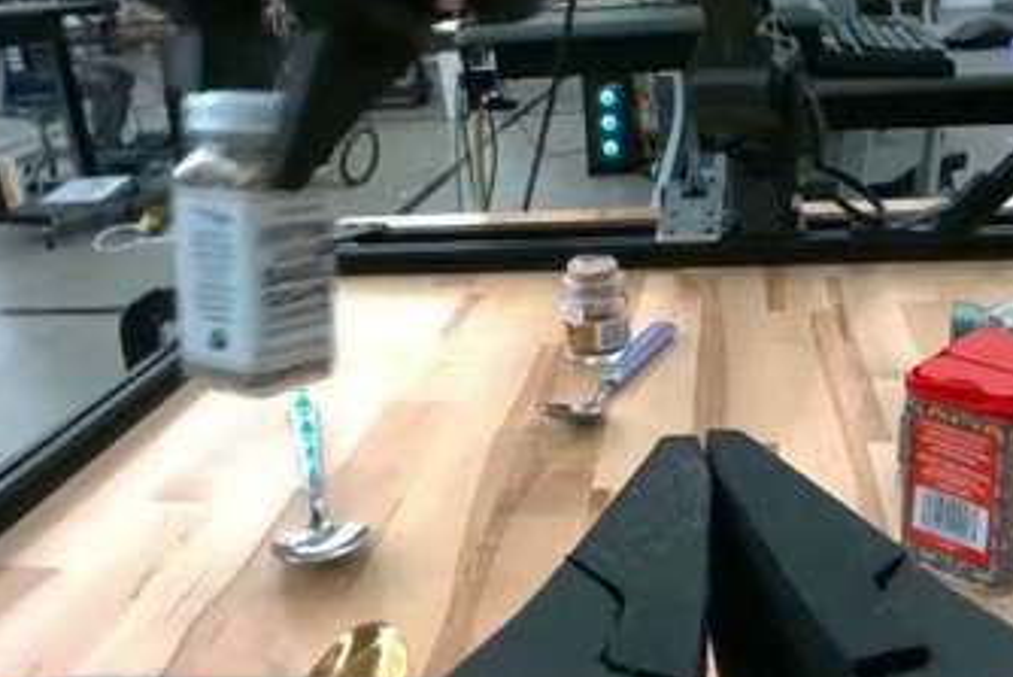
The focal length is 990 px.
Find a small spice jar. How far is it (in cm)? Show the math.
Pixel: (595, 317)
Opposite edges: (595, 256), (595, 359)
Span in pixels = 359 - 256 = 103 px
True span ≈ 6.3 cm
Distance = focal length × true span / span in pixels = 990 × 6.3 / 103 = 60.6 cm
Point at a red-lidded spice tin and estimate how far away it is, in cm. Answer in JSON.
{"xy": [987, 411], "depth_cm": 34.8}
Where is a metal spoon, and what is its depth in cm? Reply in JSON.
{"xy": [571, 411], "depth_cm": 51.7}
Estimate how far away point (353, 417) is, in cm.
55.1
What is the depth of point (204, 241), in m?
0.35
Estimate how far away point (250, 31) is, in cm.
38.8
